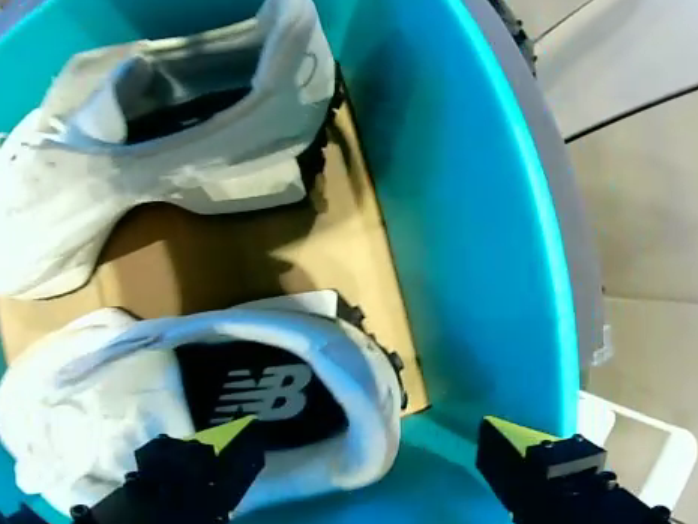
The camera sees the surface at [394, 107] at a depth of 16.1 centimetres.
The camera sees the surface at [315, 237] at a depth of 20.9 centimetres.
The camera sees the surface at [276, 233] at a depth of 20.4 centimetres.
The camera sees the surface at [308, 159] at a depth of 18.1 centimetres.
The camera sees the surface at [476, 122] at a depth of 10.3 centimetres.
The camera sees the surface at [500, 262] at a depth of 10.9 centimetres.
